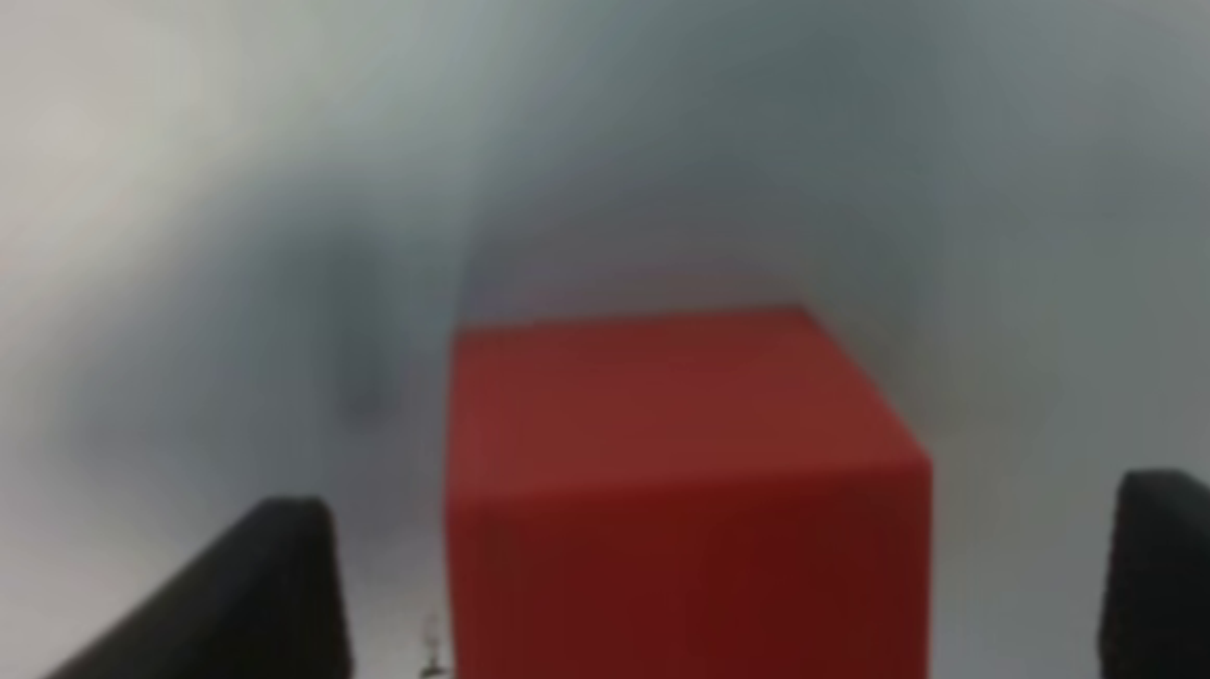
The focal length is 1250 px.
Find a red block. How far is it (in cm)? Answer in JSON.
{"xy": [692, 496], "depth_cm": 9.4}
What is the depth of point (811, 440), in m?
0.10
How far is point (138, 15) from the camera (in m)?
0.12
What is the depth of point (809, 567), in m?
0.10
